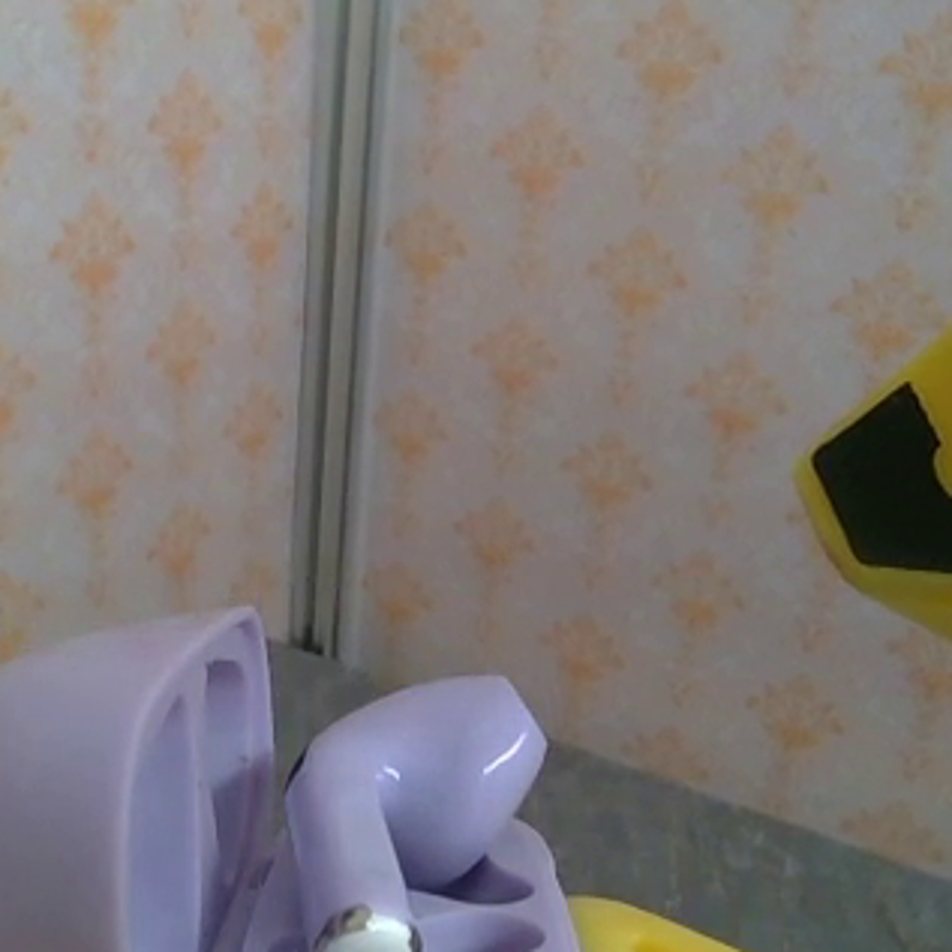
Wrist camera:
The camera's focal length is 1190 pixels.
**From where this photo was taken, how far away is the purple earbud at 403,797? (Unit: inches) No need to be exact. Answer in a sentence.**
The purple earbud at 403,797 lies at roughly 3 in from the camera.

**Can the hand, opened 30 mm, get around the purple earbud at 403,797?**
Yep

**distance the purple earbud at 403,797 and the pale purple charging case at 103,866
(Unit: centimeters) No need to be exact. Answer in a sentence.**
distance from the purple earbud at 403,797 to the pale purple charging case at 103,866 is roughly 3 cm

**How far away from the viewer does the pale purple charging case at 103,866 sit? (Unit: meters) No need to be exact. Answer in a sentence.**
From the viewpoint of this photo, the pale purple charging case at 103,866 is 0.05 m away.

